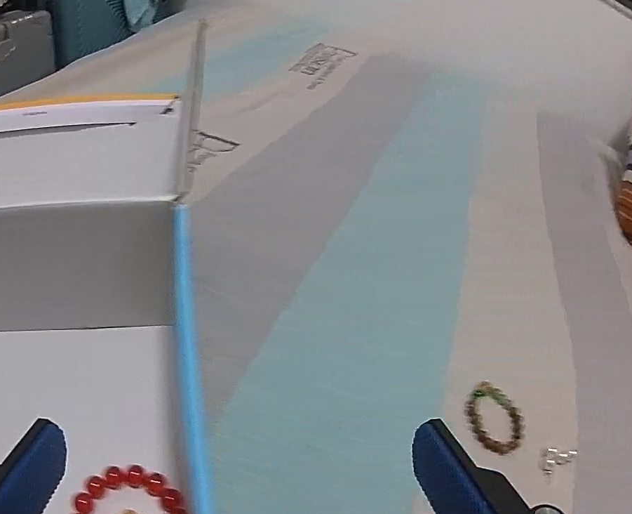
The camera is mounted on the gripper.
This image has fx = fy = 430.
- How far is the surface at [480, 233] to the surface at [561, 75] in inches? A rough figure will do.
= 31
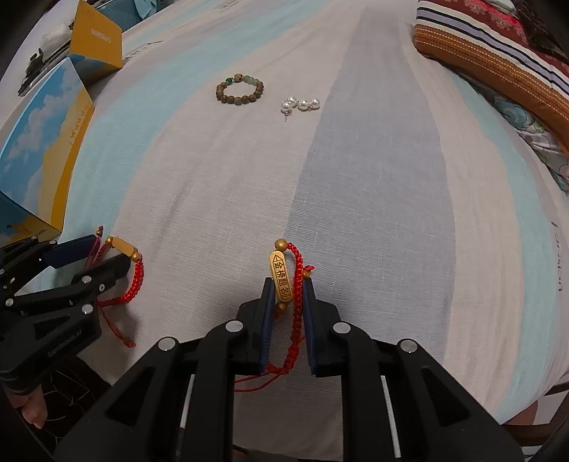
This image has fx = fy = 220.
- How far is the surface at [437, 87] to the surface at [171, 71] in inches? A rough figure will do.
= 20
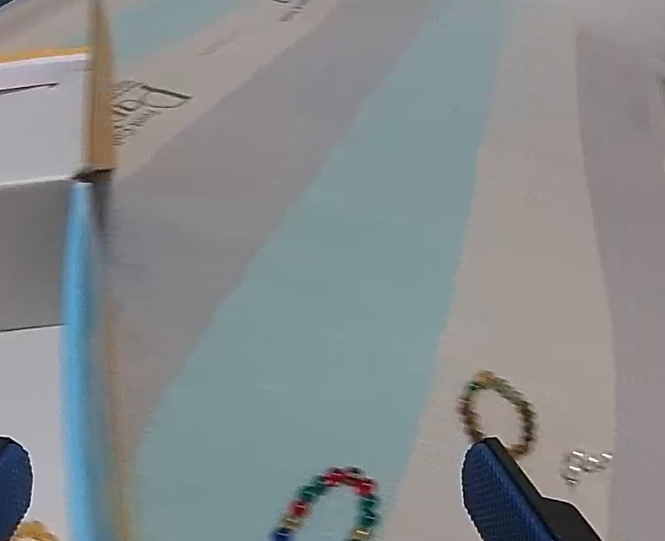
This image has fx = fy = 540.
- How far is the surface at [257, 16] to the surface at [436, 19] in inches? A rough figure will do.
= 13
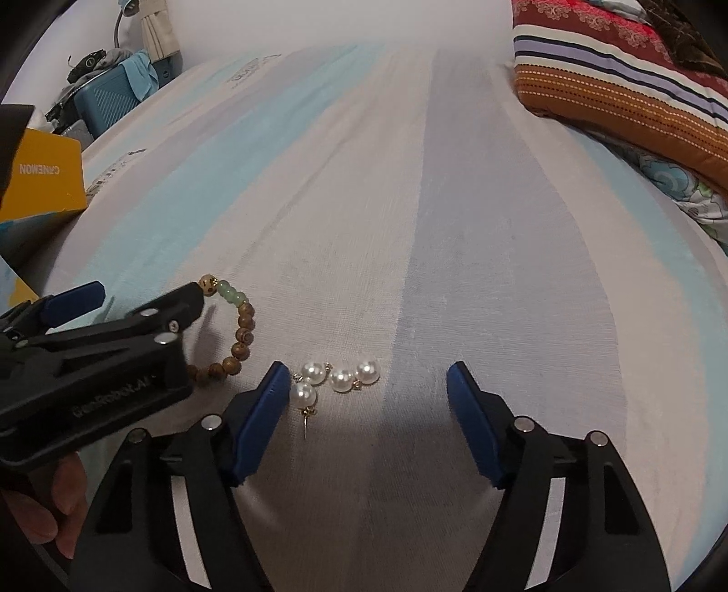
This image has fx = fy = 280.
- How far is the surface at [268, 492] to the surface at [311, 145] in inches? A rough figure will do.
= 12
